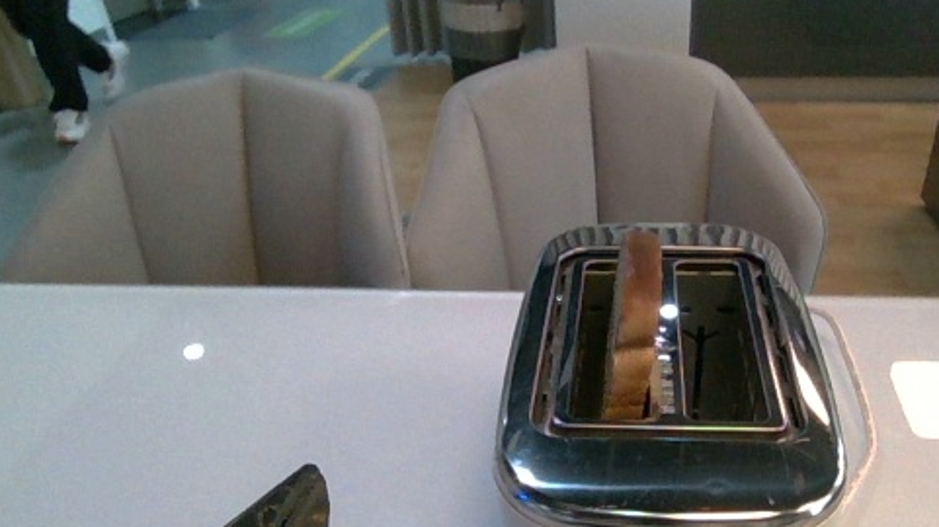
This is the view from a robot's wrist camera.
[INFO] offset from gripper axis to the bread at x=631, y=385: right 0.6 inches, then down 5.3 inches
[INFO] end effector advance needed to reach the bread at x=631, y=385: 8.7 inches
